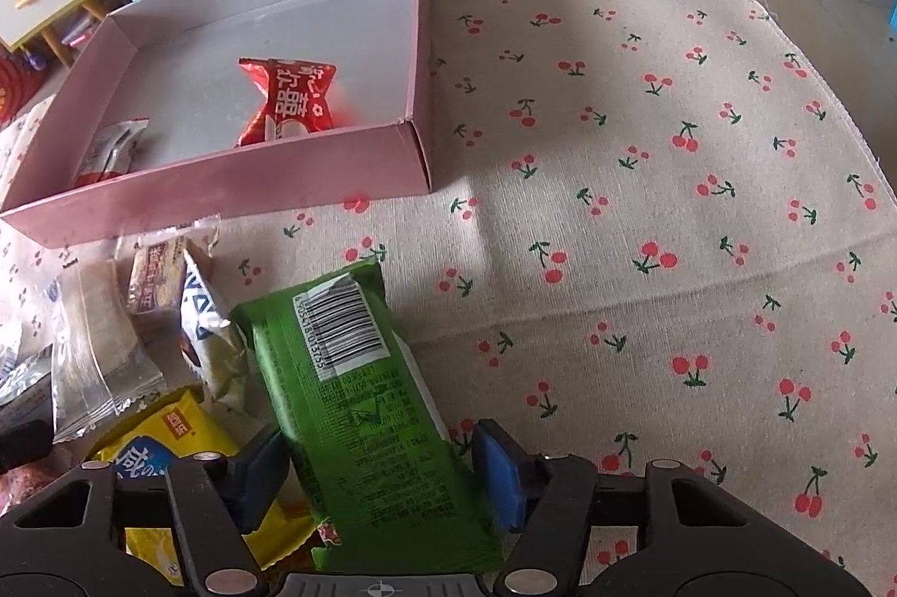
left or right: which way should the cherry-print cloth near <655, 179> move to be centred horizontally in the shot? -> left
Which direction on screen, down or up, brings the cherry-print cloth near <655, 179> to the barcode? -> down
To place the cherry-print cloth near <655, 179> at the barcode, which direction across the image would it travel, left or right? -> left
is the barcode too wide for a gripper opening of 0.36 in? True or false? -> True.
